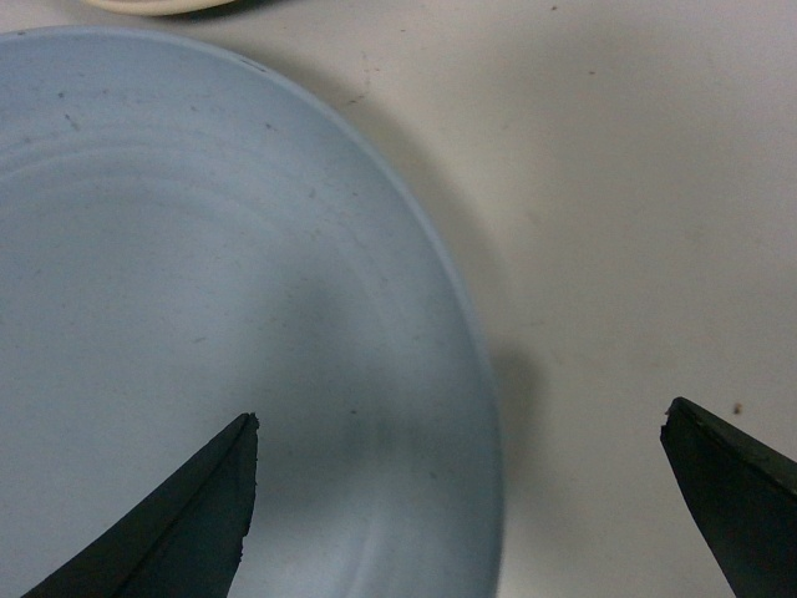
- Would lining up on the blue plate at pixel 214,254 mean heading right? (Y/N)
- N
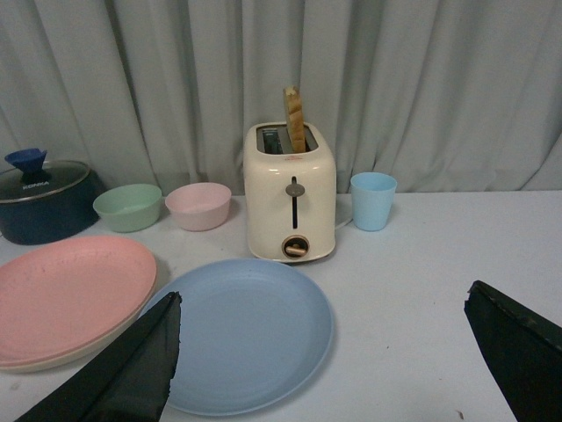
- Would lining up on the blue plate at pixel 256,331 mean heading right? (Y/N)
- N
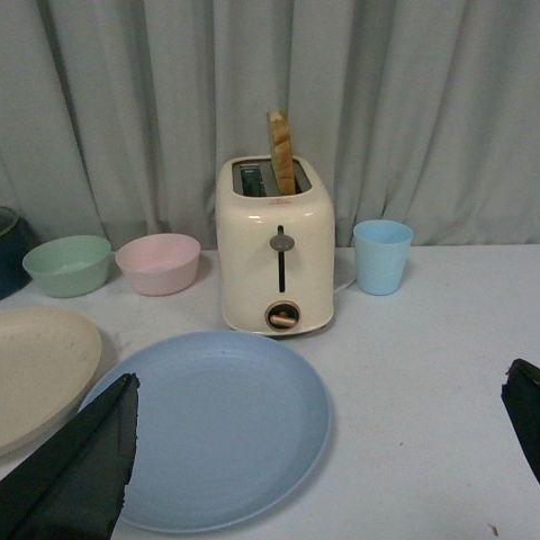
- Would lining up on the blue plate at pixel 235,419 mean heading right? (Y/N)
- N
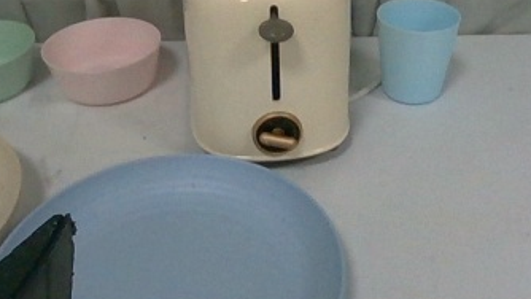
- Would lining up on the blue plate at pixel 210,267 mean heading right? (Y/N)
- N
